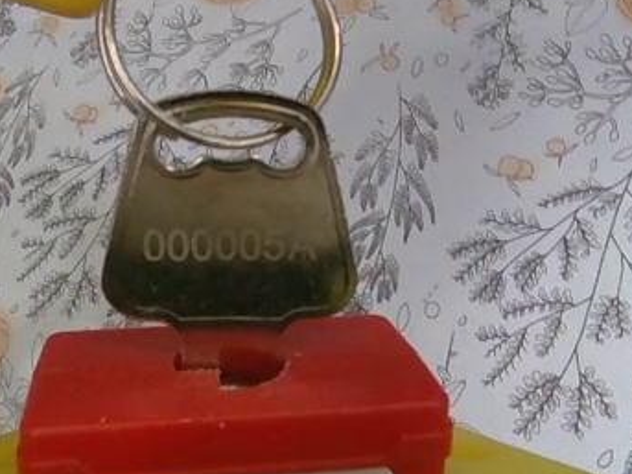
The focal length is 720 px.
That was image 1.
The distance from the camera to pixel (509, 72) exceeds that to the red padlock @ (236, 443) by 26 centimeters.
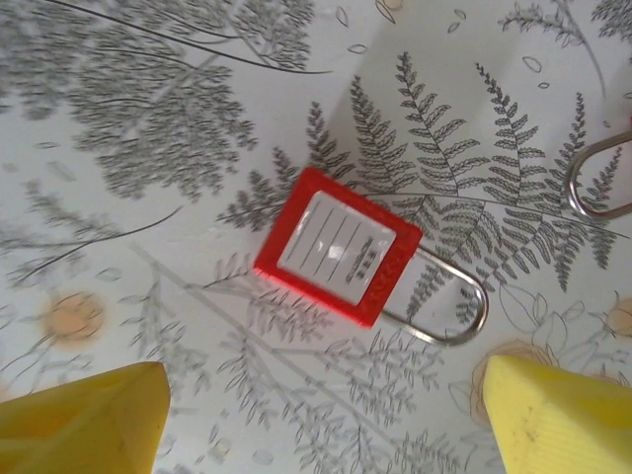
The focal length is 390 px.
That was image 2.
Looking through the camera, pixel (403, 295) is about 15 centimeters away.
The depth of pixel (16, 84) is 13 centimeters.
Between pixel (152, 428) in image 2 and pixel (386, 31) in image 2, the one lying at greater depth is pixel (386, 31) in image 2.
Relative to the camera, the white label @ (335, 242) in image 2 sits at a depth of 12 centimeters.
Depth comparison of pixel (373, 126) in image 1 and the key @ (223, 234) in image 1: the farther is pixel (373, 126) in image 1.
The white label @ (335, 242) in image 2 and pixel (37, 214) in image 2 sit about 10 centimeters from each other.
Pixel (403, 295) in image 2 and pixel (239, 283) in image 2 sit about 6 centimeters from each other.
